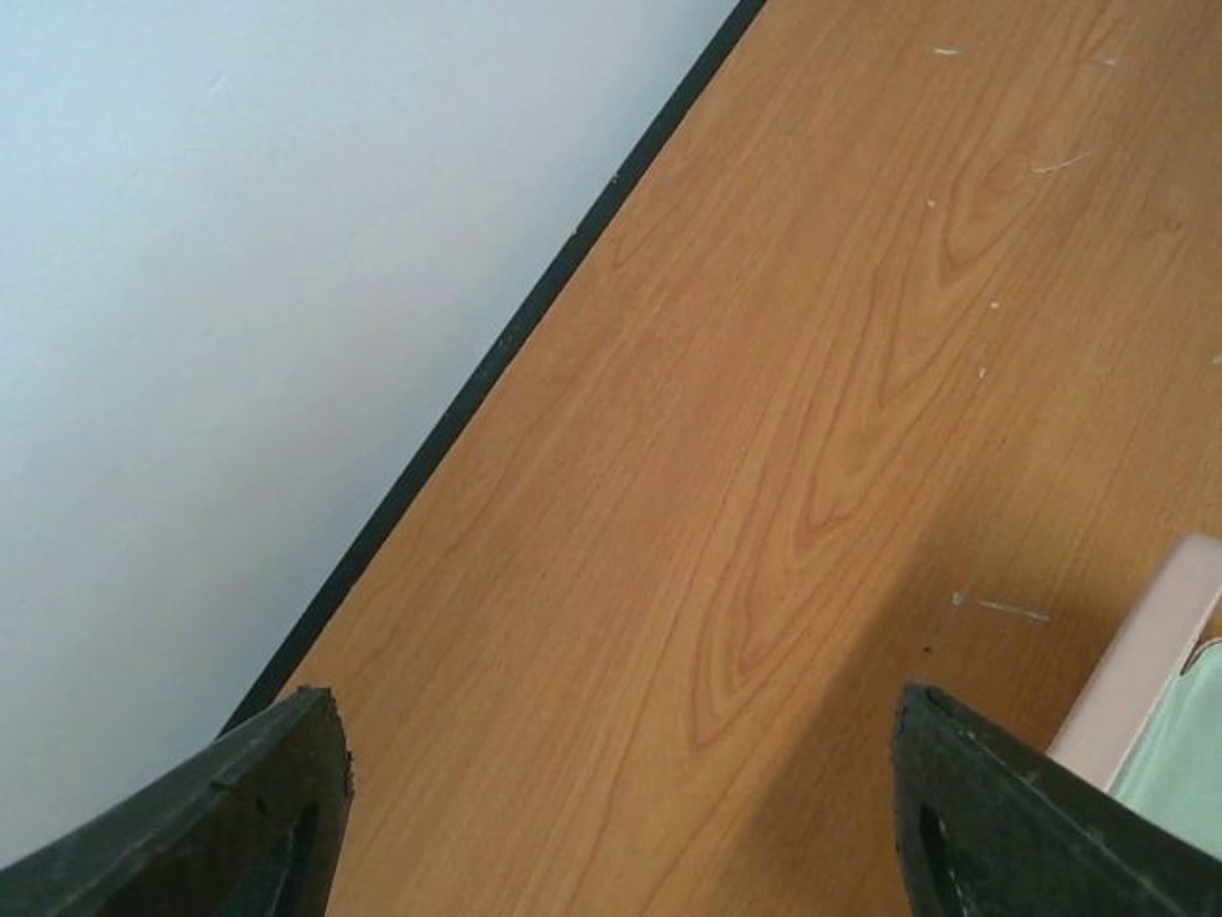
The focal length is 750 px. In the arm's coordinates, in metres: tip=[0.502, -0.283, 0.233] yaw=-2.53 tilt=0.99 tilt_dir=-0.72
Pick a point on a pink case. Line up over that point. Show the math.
Pink case: at (1142, 667)
Where the gripper would land: (815, 830)
Error right in the picture ~ 0.096 m
Error up in the picture ~ 0.031 m
Picture right, in the arm's axes = (cos(yaw), sin(yaw)) = (cos(-2.53), sin(-2.53)) = (-0.819, -0.574)
Picture up, in the arm's axes = (-sin(yaw), cos(yaw)) = (0.574, -0.819)
Move = error right * picture right + error up * picture up = 0.096 * (-0.819, -0.574) + 0.031 * (0.574, -0.819) = (-0.061, -0.080) m
Target = tip + move = (0.502, -0.283) + (-0.061, -0.080) = (0.441, -0.363) m
Length of the move = sqrt((-0.061)**2 + (-0.080)**2) = 0.101 m
Lined up before moving (within 0.02 m)? 0.101 >= 0.02, so no
